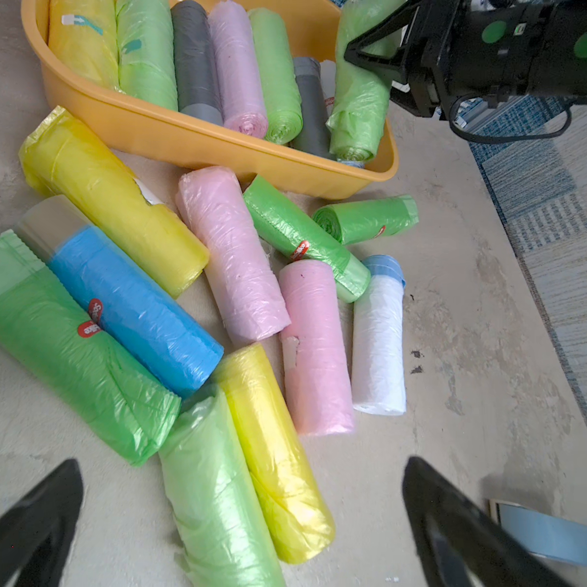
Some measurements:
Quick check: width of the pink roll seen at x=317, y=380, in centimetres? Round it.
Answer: That'd be about 5cm.
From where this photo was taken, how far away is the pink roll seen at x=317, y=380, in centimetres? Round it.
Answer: It's 25cm away.
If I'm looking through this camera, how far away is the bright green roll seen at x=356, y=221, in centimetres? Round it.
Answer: 34cm.
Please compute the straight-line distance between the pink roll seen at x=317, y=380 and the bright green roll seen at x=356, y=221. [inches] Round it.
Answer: approx 7in
